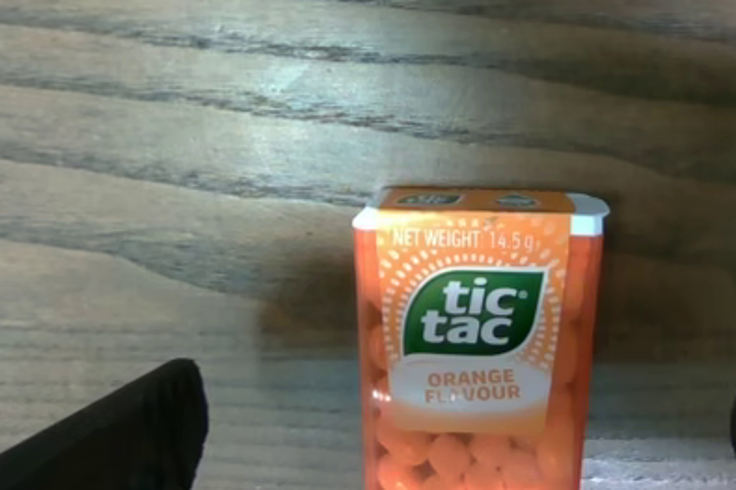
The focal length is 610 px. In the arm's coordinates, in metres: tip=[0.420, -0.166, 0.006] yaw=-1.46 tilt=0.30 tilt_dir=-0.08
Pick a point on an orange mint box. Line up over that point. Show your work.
Orange mint box: at (479, 258)
Going straight down, the gripper lands at: (458, 404)
Gap right in the image ≈ 0.004 m
Gap up in the image ≈ 0.025 m
Image right, in the arm's axes = (cos(yaw), sin(yaw)) = (cos(-1.46), sin(-1.46)) = (0.111, -0.994)
Image up, in the arm's axes = (-sin(yaw), cos(yaw)) = (0.994, 0.111)
Move = gap right * image right + gap up * image up = 0.004 * (0.111, -0.994) + 0.025 * (0.994, 0.111) = (0.025, -0.001) m
Target = tip + move = (0.420, -0.166) + (0.025, -0.001) = (0.445, -0.167) m
Distance to move = sqrt(0.025^2 + (-0.001)^2) = 0.025 m
Lined up before moving (within 0.02 m)? 0.025 >= 0.02, so no
